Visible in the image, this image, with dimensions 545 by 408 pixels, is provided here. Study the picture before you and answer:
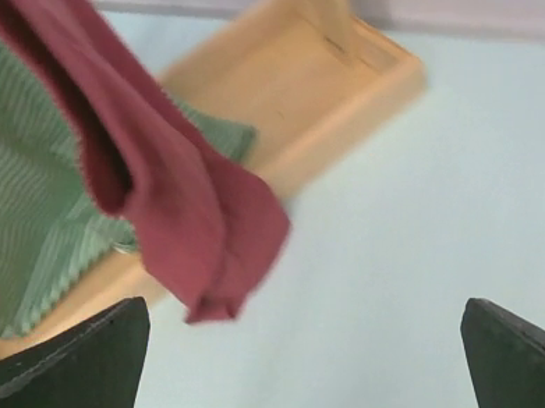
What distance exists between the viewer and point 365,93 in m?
0.569

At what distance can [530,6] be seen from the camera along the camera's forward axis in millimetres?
596

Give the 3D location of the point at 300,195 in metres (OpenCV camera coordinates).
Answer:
(0.031, -0.008, 0.590)

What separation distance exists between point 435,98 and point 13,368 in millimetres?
573

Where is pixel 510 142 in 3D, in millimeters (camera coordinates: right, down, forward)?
(242, -62, 542)

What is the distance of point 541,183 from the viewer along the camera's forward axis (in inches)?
19.99

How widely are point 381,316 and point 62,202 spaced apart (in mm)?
378

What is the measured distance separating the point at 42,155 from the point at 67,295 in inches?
5.98

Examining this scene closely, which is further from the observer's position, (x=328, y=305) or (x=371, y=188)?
(x=371, y=188)

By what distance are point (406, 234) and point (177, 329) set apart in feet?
0.810

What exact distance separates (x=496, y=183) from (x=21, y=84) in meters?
0.480

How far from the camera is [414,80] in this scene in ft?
1.921

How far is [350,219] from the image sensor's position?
1.820 ft

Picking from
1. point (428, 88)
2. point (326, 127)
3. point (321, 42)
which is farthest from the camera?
point (321, 42)

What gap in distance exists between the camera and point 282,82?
0.681 metres

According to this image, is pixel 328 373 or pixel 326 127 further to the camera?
pixel 326 127

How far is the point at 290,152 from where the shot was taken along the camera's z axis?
22.00 inches

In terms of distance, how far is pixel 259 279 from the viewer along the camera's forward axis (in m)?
0.546

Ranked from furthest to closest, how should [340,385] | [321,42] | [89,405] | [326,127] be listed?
[321,42] > [326,127] > [340,385] > [89,405]

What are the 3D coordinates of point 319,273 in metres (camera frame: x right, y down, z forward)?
(0.047, 0.069, 0.532)

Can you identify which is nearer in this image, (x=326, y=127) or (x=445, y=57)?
(x=326, y=127)

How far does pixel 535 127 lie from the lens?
1.778 ft

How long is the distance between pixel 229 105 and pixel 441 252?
32.7 cm
